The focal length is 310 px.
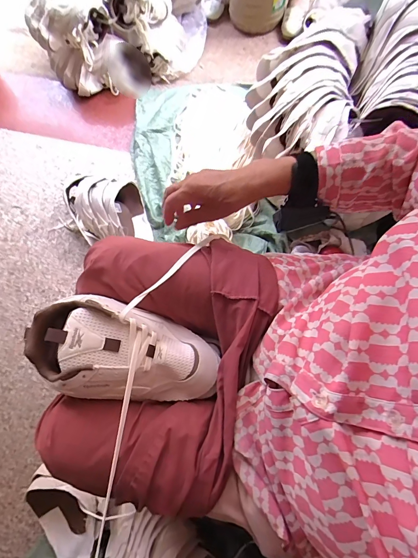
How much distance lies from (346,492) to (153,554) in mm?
530

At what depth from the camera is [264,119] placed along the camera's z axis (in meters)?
0.822

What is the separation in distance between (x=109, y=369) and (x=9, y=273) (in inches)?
28.85

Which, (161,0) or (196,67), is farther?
(196,67)

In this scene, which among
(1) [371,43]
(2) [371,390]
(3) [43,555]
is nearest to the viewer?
(2) [371,390]

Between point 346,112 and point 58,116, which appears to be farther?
point 58,116

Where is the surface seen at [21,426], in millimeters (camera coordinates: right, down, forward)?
(-494, 392, 775)

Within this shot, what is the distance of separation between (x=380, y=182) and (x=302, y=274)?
0.465 feet

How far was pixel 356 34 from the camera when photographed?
77.5cm

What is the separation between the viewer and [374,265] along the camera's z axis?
280mm

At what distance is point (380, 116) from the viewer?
717 millimetres

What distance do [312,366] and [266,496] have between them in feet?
0.566

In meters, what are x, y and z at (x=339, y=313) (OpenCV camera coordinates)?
(0.122, 0.034, 0.286)

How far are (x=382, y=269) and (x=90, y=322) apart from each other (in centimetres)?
32.0

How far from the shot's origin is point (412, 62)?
28.26 inches

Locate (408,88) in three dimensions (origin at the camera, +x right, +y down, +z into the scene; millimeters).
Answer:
(430, -405, 695)

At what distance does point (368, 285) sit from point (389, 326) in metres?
0.040

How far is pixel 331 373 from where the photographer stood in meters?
0.258

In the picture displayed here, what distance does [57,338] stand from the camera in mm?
355

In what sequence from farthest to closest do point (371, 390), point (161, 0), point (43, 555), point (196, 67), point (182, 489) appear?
point (196, 67) > point (161, 0) > point (43, 555) > point (182, 489) > point (371, 390)

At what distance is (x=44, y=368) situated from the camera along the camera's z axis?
1.192 ft

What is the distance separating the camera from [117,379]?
35.8 centimetres

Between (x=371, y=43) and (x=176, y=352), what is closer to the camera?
(x=176, y=352)
